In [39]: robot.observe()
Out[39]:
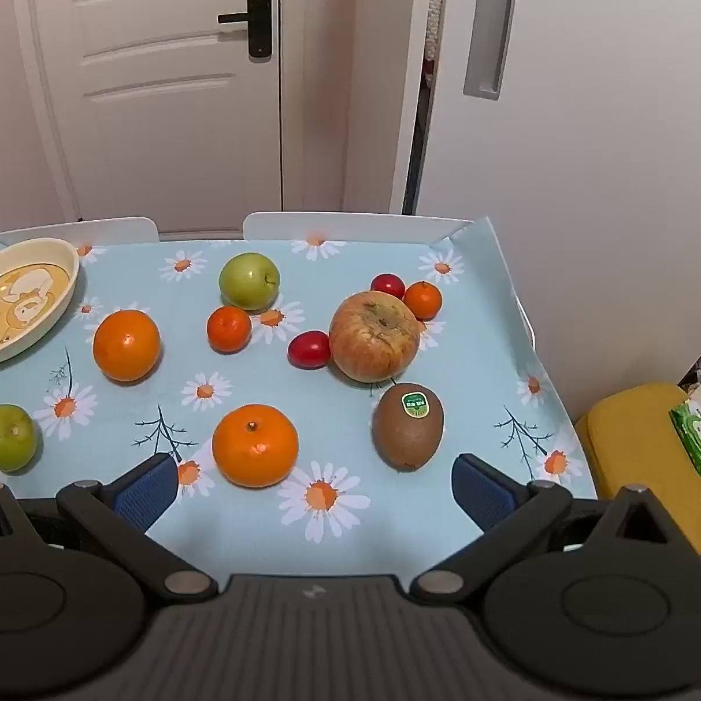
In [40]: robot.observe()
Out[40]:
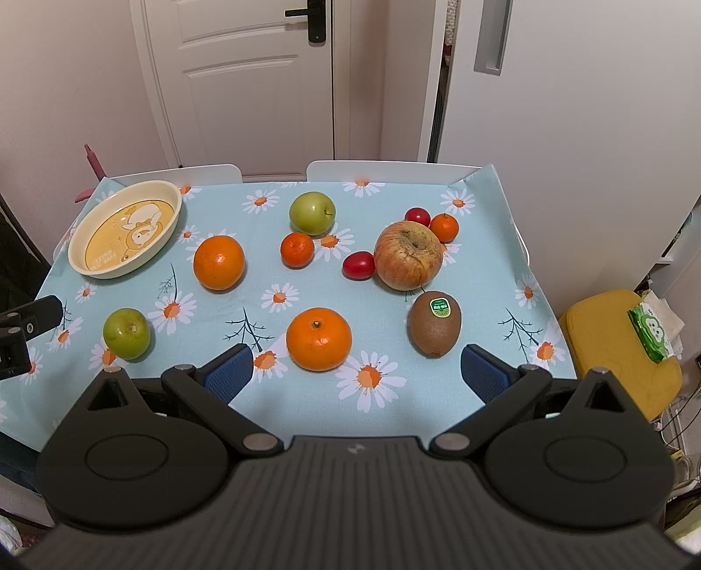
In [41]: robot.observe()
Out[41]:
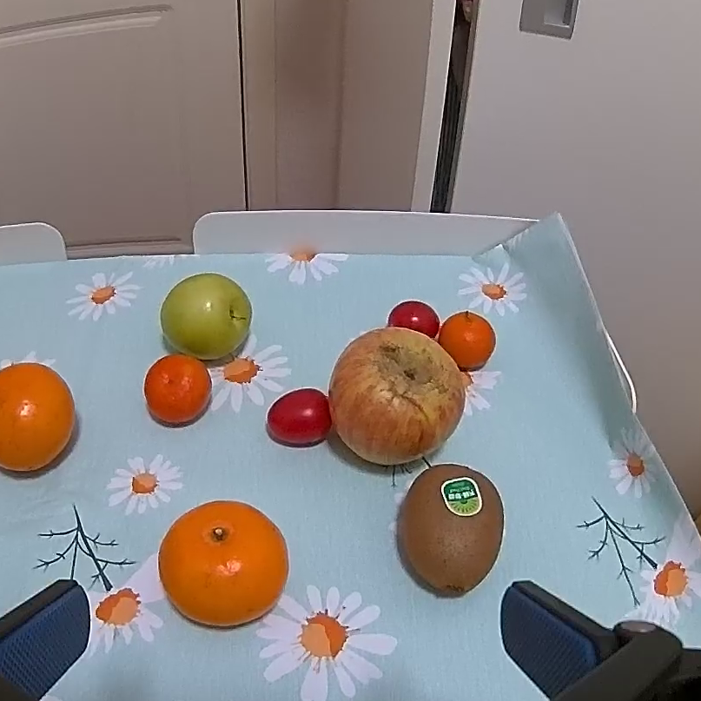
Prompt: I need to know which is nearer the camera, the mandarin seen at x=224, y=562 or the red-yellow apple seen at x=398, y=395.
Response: mandarin

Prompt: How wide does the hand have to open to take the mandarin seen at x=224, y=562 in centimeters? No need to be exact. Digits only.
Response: 6

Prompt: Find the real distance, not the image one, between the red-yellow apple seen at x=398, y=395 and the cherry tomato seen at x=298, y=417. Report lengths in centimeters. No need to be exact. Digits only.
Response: 6

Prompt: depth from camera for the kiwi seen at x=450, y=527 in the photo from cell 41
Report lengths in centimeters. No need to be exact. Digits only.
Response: 29

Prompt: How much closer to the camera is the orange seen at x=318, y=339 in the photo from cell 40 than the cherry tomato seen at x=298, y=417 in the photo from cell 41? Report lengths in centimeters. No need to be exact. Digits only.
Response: 9

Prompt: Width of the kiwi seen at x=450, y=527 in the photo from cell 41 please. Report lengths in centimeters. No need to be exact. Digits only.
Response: 5

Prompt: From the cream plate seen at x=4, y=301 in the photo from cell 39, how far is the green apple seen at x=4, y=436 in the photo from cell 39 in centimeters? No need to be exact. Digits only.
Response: 24

